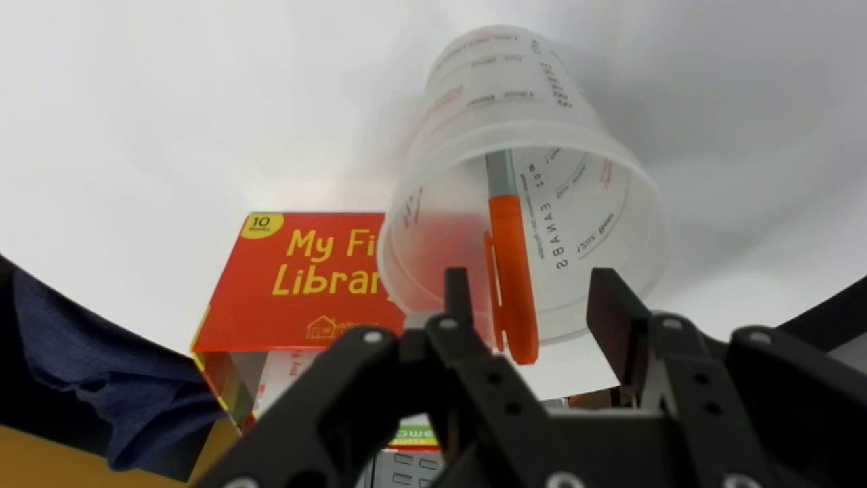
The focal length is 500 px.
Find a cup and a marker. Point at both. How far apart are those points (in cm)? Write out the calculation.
Cup: at (508, 125), depth ≈ 14.4 cm
Marker: at (512, 264), depth ≈ 18.4 cm
Difference in the image plane ≈ 4.2 cm
Depth difference = 18.4 − 14.4 = 4.0 cm
Total distance = √(difference in the image plane² + depth difference²) = √(4.2² + 4.0²) = 5.8 cm
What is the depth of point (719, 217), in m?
0.30
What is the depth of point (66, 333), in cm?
48.3
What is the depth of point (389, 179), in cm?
27.6
